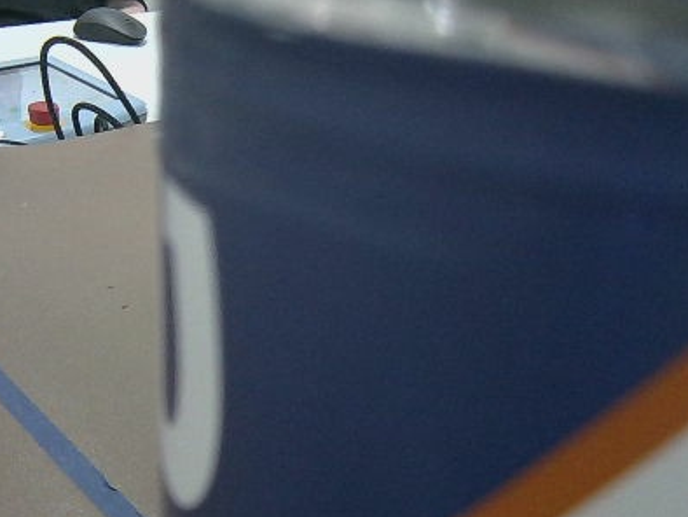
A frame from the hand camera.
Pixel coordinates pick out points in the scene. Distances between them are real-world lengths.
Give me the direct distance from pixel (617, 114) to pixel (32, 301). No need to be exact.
32 centimeters
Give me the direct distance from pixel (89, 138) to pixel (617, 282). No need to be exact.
50 centimeters
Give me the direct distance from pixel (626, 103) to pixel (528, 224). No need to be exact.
3 centimeters
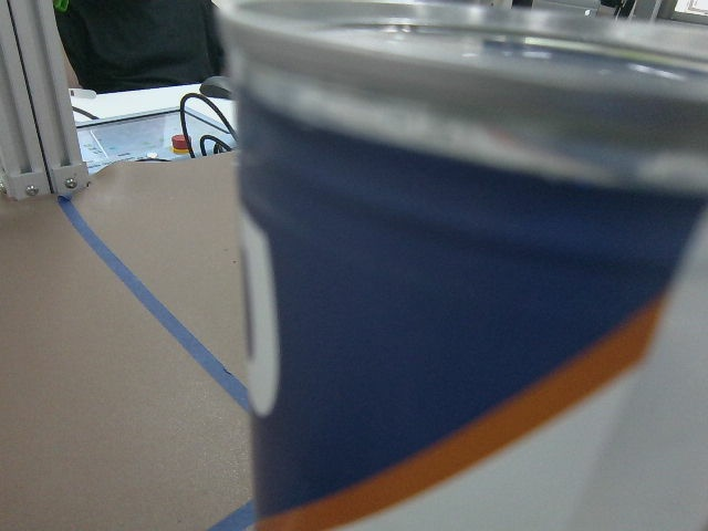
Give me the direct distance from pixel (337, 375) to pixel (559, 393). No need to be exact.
7 centimeters
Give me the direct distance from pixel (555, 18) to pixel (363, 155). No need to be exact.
22 centimeters
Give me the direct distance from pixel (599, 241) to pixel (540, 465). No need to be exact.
7 centimeters
